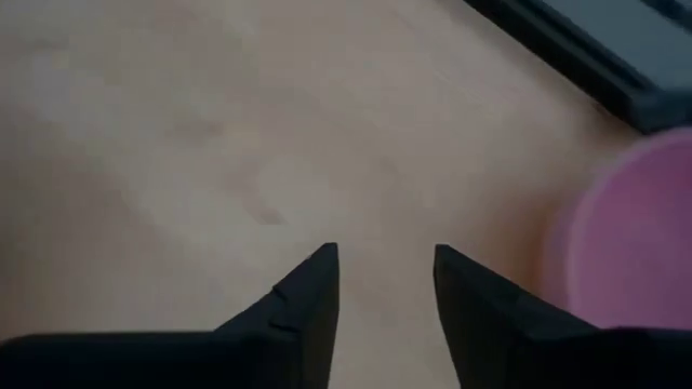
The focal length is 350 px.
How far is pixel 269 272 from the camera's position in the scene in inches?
8.62

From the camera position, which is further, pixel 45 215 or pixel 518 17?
pixel 518 17

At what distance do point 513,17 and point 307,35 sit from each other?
14.5cm

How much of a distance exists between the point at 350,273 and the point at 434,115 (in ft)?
0.39

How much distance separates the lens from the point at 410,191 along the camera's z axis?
22.9 centimetres

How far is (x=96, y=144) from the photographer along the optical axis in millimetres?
228

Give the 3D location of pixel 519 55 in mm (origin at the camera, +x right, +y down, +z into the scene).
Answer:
(120, -100, 247)

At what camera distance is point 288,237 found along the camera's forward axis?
0.22 meters

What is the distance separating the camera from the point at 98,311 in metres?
0.21

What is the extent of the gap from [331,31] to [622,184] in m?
0.20

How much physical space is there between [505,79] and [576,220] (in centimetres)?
12.0

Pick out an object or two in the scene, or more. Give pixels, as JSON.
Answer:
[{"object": "pink bowl", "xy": [634, 233]}]

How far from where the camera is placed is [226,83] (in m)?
0.24

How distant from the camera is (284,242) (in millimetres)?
222

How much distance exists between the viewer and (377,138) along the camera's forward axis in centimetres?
23.4

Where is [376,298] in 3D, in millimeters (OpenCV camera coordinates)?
(17, 64, 219)
